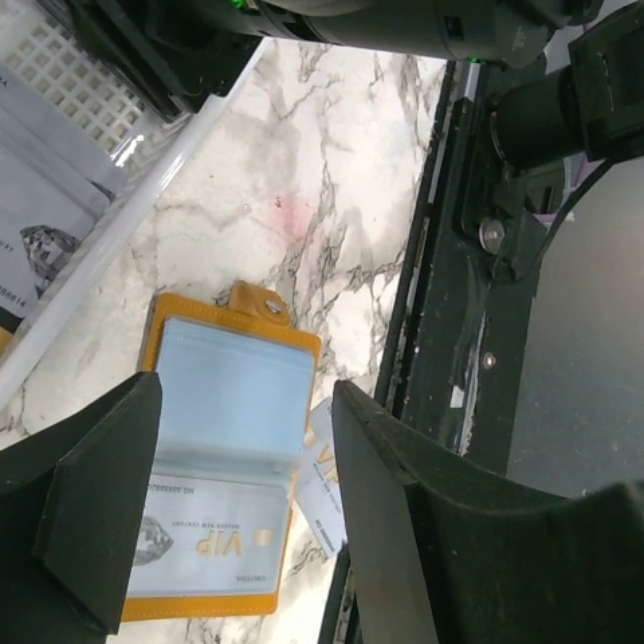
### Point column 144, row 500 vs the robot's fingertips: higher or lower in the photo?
Lower

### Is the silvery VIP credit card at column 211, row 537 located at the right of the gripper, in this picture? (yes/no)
No

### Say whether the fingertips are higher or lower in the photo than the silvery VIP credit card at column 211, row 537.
Higher

